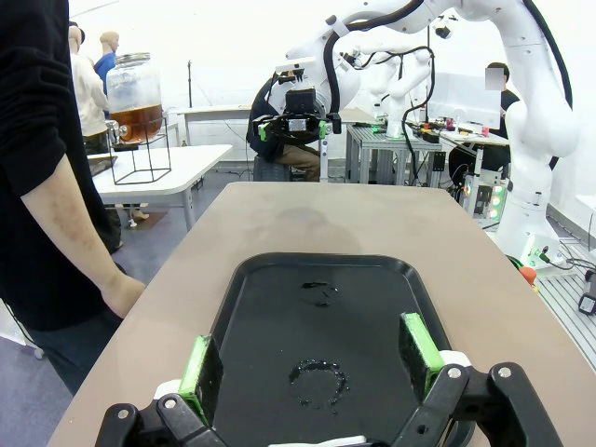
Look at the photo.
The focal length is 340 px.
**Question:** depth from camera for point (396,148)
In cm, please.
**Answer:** 223.9 cm or so.

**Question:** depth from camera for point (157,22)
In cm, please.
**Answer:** 323.8 cm or so.

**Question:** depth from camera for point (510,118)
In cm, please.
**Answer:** 67.9 cm or so.

